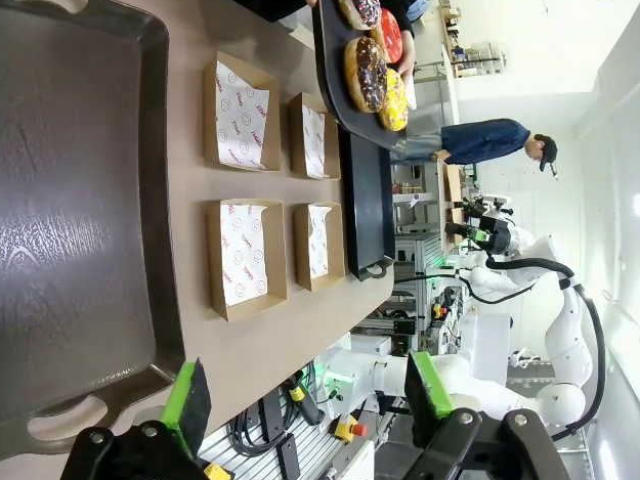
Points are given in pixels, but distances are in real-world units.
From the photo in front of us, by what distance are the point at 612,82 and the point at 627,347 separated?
2899 mm

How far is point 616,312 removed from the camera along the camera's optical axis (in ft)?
10.455

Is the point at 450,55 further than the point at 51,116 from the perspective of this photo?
Yes

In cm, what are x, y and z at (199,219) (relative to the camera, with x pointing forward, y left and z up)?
(42.8, 14.4, 2.5)

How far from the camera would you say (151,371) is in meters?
0.340

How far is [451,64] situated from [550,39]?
147.2 centimetres

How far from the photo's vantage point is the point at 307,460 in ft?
2.978

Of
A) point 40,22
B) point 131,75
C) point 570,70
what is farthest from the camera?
point 570,70

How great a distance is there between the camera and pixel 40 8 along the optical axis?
0.709ft

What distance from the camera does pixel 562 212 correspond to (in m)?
4.047

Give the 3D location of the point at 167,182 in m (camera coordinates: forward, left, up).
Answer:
(0.348, 0.152, 0.058)

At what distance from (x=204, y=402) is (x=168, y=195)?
0.272m

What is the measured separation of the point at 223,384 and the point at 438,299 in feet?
8.037

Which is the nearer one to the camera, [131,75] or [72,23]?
[72,23]

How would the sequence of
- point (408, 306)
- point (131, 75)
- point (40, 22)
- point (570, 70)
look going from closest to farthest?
point (40, 22)
point (131, 75)
point (408, 306)
point (570, 70)

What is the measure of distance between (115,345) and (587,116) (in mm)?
5218

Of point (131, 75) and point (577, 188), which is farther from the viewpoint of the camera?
point (577, 188)

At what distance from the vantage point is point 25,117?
0.747ft

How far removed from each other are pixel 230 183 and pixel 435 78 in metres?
4.060

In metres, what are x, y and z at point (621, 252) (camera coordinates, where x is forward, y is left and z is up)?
(3.135, -3.317, -0.117)

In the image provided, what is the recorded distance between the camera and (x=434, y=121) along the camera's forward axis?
392.6 cm

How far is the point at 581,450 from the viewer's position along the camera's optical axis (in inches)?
125.79

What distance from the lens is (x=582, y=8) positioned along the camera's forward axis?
318.6 cm
